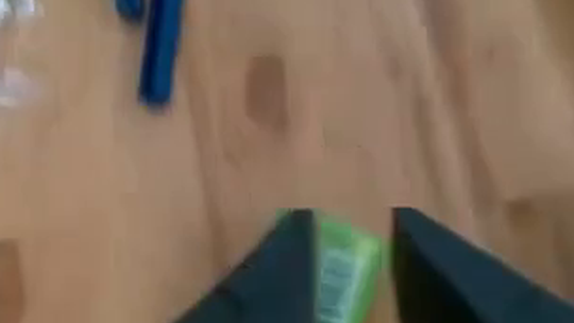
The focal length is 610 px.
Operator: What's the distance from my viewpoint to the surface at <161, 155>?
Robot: Close to 227 millimetres.
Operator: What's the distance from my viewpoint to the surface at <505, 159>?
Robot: Close to 213 millimetres.
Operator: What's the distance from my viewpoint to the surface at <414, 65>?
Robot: Close to 225 millimetres.
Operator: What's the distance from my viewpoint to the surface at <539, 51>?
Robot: Close to 222 millimetres.
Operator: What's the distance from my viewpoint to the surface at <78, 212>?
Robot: Close to 225 millimetres.
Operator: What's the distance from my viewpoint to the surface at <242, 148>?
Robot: Close to 225 millimetres.
